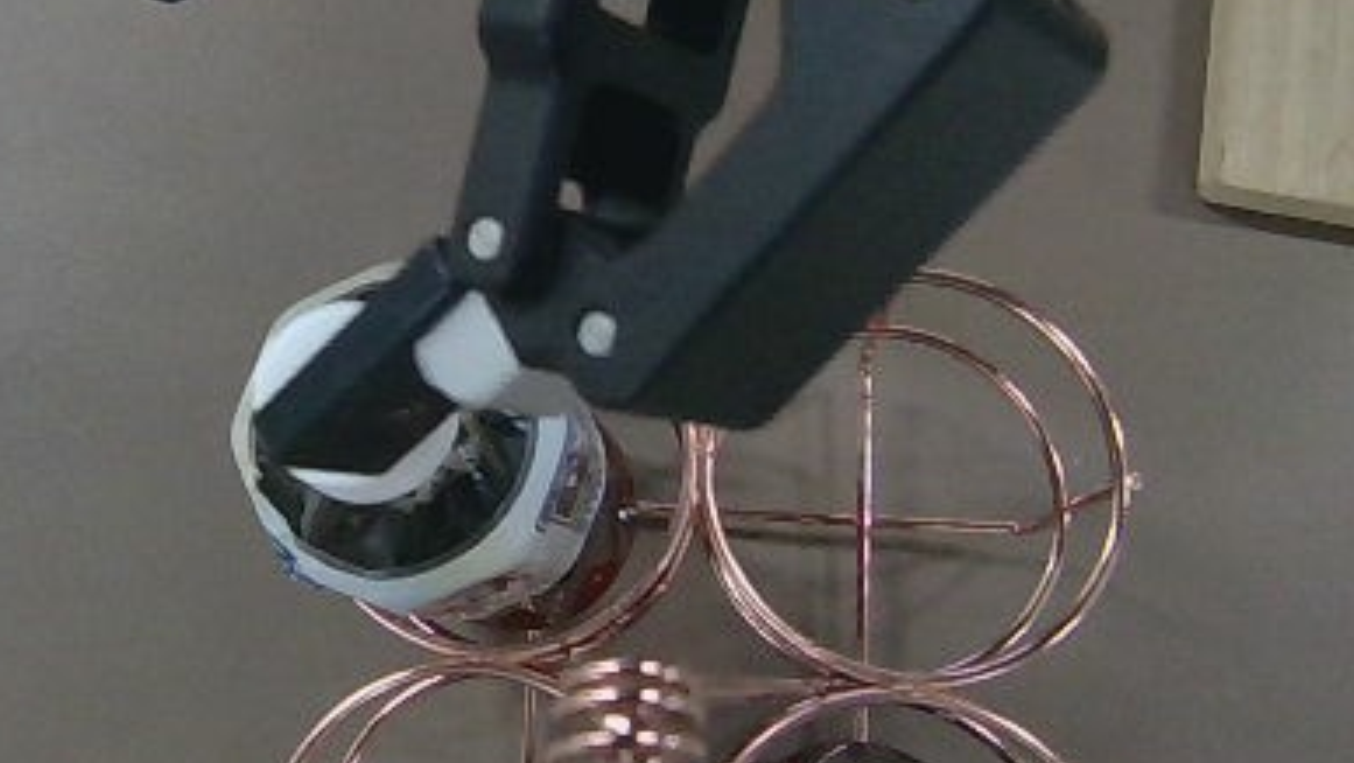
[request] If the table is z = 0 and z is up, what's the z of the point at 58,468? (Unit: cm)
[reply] It's 0.0 centimeters up.
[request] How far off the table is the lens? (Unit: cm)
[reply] It's 46.8 centimeters up.
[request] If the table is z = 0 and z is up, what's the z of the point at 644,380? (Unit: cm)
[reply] It's 30.5 centimeters up.
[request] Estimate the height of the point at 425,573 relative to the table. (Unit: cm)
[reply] It's 15.7 centimeters up.
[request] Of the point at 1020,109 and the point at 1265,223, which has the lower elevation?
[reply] The point at 1265,223 is lower.
